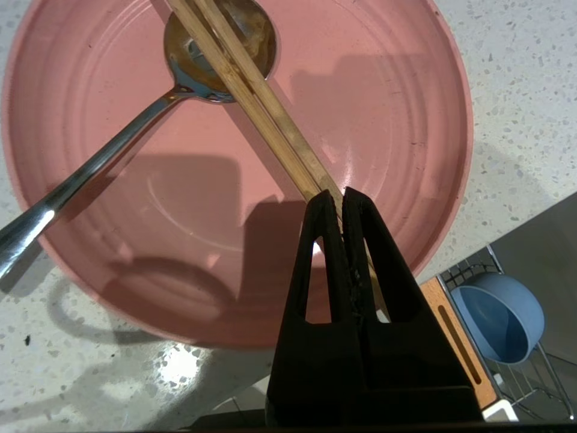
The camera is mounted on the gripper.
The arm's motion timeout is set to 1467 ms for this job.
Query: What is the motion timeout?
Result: 1467 ms
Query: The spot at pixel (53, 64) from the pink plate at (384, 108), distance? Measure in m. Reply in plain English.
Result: A string stretched from the spot at pixel (53, 64) to the pink plate at (384, 108) would measure 0.163 m.
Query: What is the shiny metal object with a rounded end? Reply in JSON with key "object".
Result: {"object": "spoon"}
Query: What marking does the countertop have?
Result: The pale countertop is covered in small speckles.
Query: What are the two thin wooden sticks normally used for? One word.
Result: Eating
